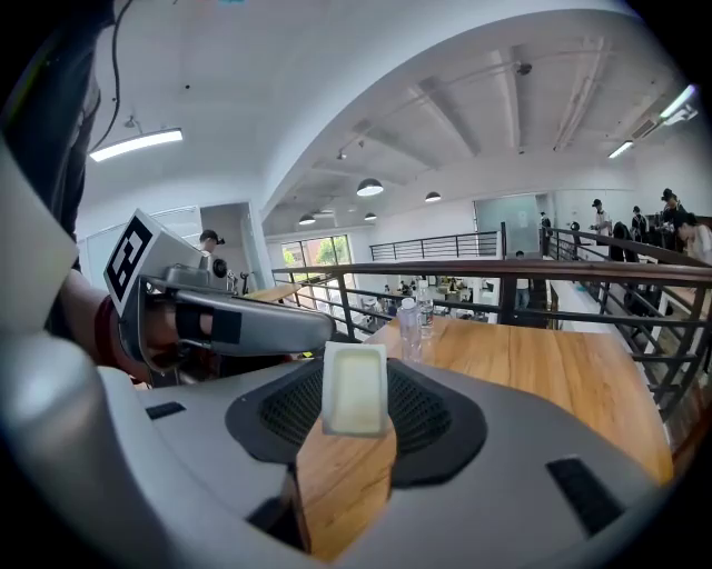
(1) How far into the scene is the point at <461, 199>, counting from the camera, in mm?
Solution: ~4995 mm.
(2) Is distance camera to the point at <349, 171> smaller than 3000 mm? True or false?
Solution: False.
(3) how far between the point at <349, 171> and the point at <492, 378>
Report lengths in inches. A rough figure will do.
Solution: ~202 in.
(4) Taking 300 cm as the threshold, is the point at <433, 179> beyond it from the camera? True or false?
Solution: True.
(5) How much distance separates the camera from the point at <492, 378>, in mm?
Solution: ~344 mm.
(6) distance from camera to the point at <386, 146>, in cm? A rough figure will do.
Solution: ~338 cm.
